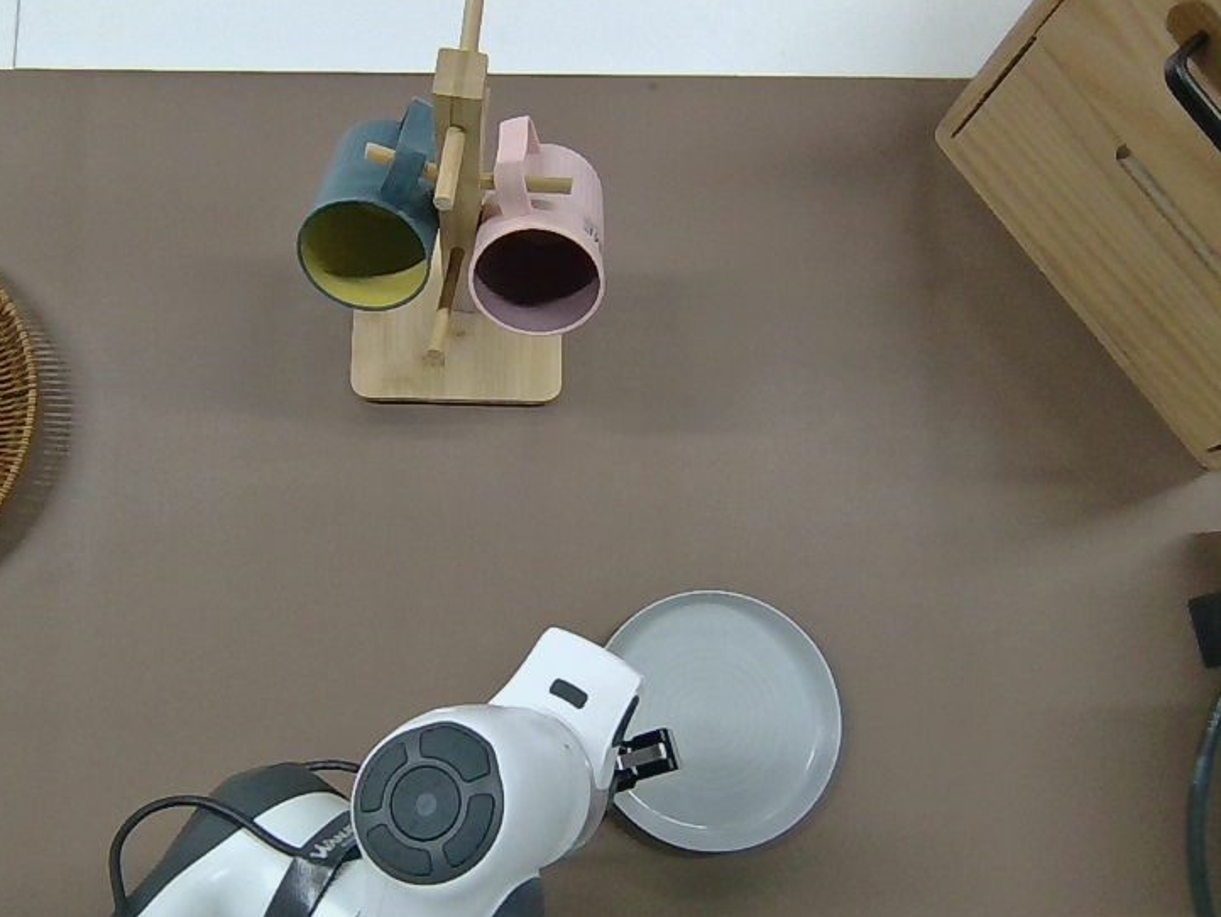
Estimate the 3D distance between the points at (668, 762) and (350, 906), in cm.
25.2
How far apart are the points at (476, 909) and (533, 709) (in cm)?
13.3
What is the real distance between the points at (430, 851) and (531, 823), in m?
0.052
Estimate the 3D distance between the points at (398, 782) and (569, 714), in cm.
15.2
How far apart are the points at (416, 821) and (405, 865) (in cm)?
1.9
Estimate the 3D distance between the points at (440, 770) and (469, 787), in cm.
1.5
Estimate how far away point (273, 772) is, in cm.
60.2
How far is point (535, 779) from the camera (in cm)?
53.5
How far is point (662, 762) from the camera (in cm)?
73.0
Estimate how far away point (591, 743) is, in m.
0.635
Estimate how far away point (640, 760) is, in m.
0.734
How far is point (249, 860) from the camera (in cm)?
56.4
